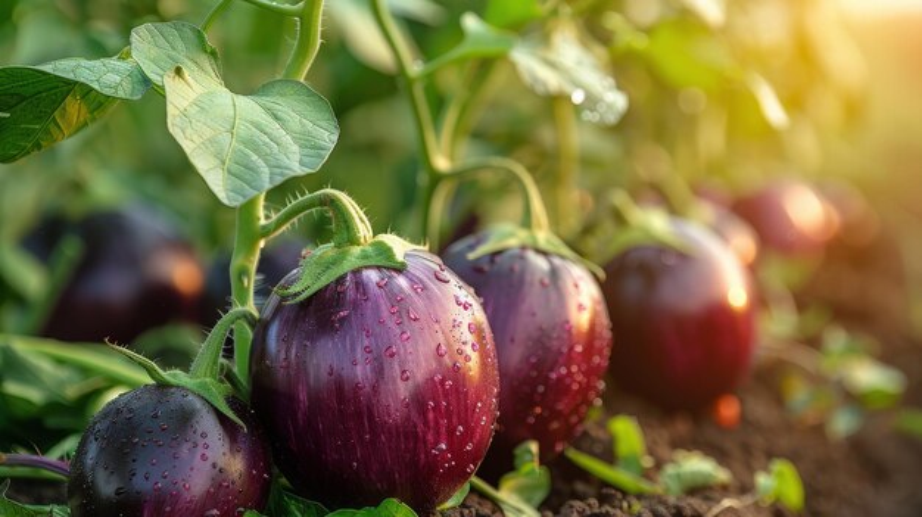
In reality, the glossy purple eggplant at 377,386 is 9.8 cm wide.
Tip to tip, the green calyx at 345,262 measures about 5.9 cm.
The estimated width of the plant stem at 245,276 is 1.0 cm.
Tip to tip, the large green leaf at 233,118 measures about 8.2 cm.
Between the glossy purple eggplant at 377,386 and the round eggplant at 539,342, the one closer to the camera is the glossy purple eggplant.
